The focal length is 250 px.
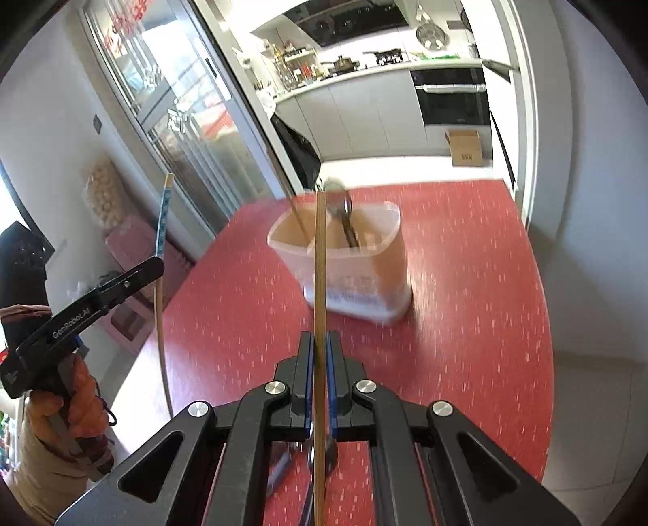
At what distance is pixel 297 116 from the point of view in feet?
6.185

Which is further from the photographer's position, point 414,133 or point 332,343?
point 414,133

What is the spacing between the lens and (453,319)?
0.275 metres

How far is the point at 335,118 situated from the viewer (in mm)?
1791

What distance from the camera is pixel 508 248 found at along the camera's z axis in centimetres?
30.1

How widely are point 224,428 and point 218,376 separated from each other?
0.332 meters

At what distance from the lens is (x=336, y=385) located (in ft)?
0.262

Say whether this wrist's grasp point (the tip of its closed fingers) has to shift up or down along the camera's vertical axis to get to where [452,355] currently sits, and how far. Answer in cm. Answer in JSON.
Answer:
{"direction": "down", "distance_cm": 5.5}

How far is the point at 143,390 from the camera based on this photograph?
15.03 inches

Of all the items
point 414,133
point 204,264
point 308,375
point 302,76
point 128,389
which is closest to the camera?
point 308,375

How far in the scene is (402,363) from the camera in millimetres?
268

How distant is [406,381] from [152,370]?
1.575 ft

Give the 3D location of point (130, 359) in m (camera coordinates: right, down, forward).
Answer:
(-1.265, 0.565, 1.269)

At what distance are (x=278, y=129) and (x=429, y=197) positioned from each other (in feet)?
2.368

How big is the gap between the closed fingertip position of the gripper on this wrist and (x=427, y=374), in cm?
18.5

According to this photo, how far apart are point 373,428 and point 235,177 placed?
37.56 inches

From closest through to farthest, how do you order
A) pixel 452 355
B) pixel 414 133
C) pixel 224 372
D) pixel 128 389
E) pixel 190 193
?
pixel 452 355 → pixel 224 372 → pixel 128 389 → pixel 190 193 → pixel 414 133

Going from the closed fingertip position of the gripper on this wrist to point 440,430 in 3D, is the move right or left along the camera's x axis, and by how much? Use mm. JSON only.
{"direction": "right", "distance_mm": 34}

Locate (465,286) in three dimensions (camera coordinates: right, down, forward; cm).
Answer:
(20.2, 1.3, 29.8)

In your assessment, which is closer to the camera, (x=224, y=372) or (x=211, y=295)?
(x=224, y=372)

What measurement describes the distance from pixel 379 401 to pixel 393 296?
0.222 m

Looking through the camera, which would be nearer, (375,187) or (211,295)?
(211,295)

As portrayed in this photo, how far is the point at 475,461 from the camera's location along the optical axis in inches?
1.76

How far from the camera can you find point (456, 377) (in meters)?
0.229

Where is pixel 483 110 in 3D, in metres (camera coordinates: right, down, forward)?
(1.125, -1.124, 1.122)

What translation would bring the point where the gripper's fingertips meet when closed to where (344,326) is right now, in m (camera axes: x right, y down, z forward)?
(0.035, 0.032, 0.204)

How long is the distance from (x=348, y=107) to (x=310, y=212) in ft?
6.095
